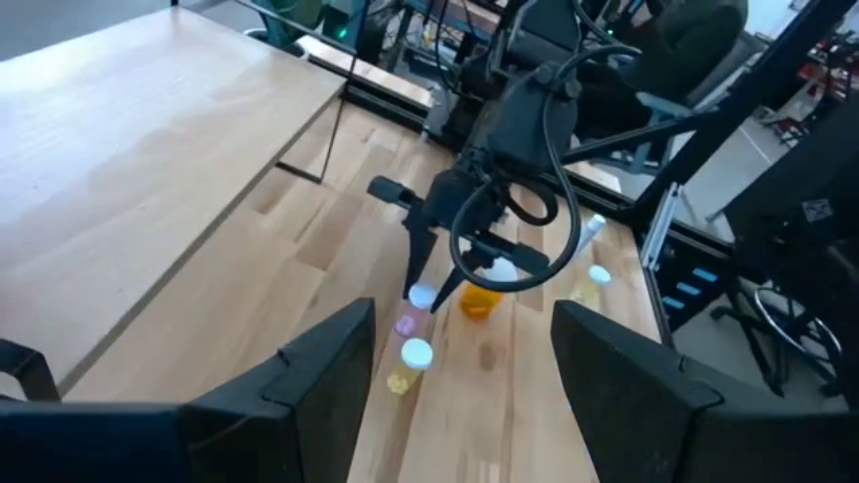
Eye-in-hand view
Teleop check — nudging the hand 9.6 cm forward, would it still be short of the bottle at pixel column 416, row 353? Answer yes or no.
yes
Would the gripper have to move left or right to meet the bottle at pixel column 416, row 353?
Going by the photo, left.
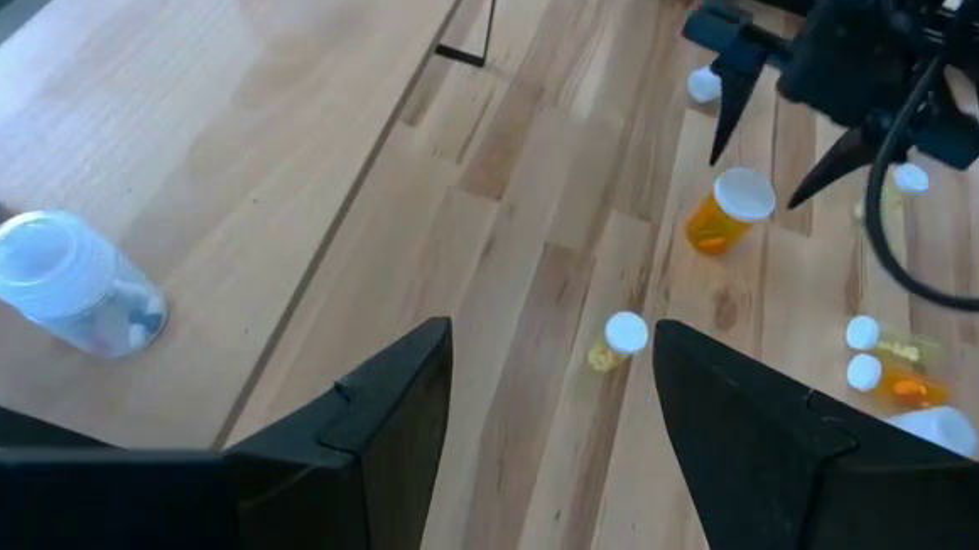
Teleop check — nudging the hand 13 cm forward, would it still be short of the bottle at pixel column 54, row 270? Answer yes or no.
no
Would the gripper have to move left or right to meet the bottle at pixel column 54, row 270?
Going by the photo, left.
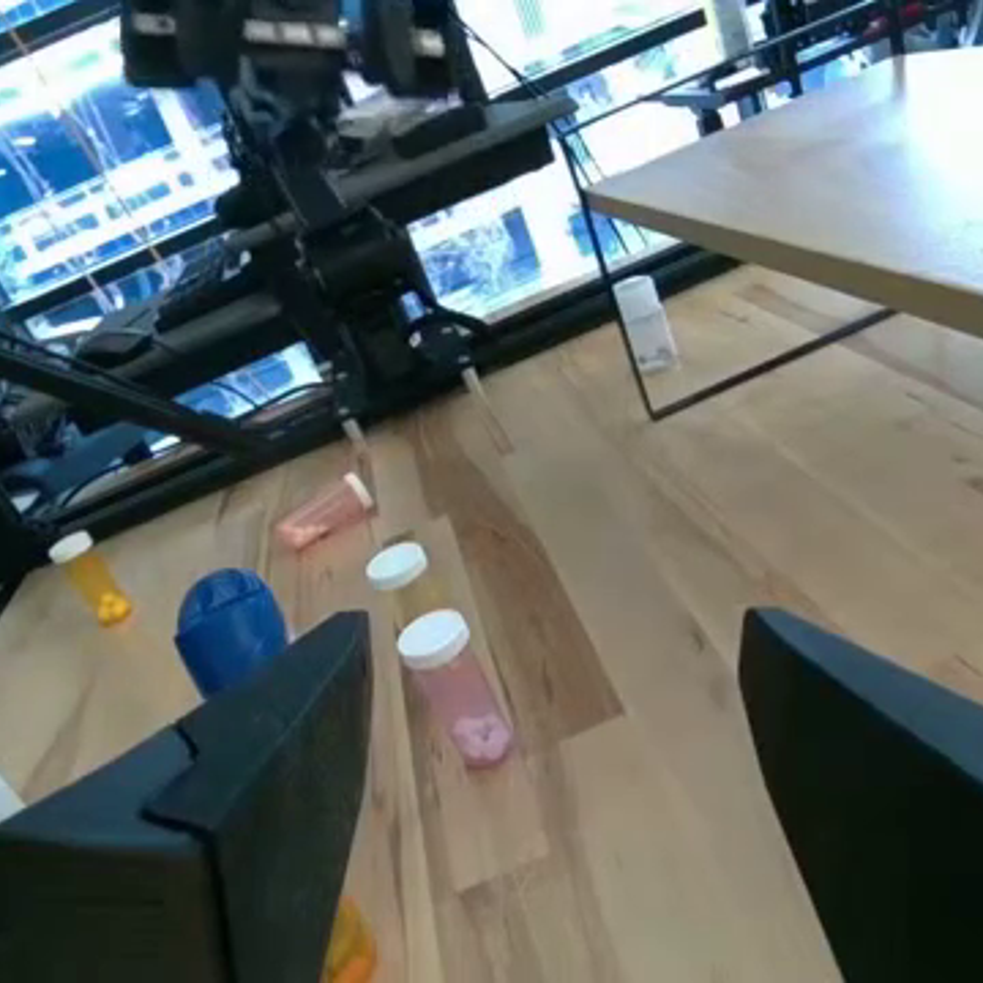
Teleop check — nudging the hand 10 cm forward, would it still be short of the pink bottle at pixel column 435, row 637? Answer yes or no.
yes
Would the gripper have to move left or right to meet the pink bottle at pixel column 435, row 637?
Going by the photo, left.
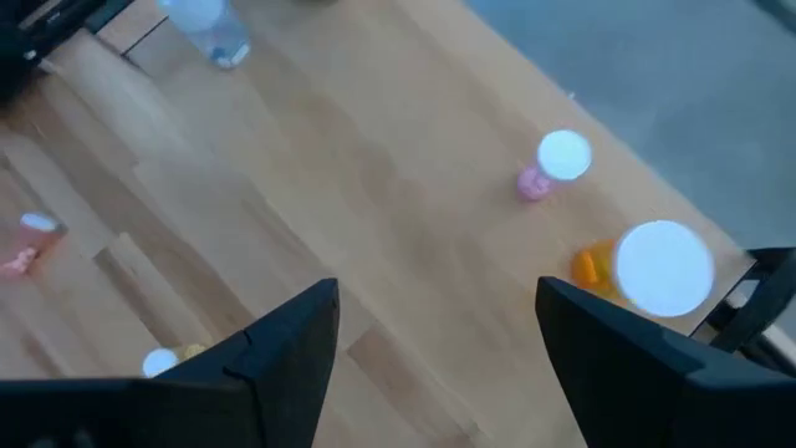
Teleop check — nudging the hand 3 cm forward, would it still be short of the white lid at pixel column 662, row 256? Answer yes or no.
yes
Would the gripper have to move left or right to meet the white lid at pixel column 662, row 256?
Going by the photo, right.
